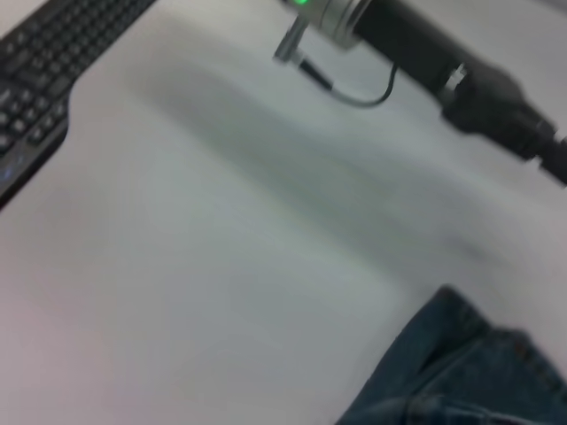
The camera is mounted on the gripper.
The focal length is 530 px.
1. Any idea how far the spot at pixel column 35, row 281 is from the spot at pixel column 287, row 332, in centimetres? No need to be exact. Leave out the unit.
14
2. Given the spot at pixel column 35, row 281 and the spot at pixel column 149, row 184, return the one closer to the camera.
spot at pixel column 35, row 281
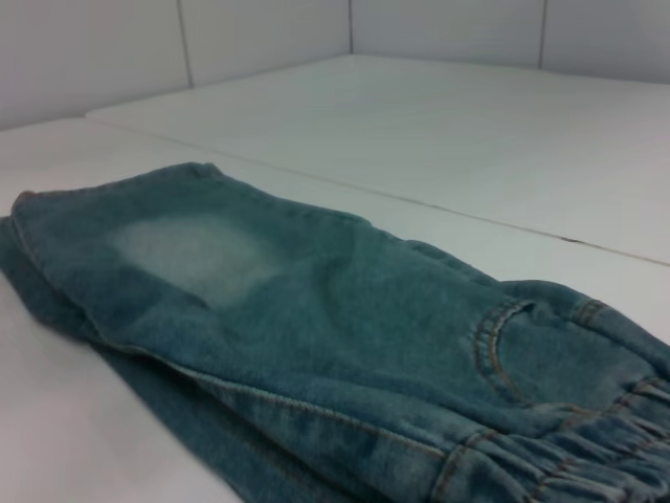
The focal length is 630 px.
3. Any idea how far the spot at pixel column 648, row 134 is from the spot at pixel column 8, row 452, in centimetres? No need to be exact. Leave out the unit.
67
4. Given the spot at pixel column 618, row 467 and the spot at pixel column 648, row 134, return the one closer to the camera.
spot at pixel column 618, row 467
